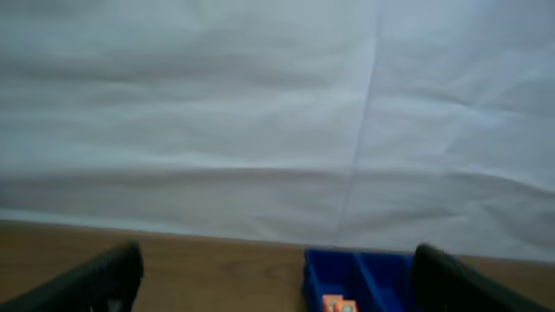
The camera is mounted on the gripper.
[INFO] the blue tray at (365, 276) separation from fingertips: 43 centimetres
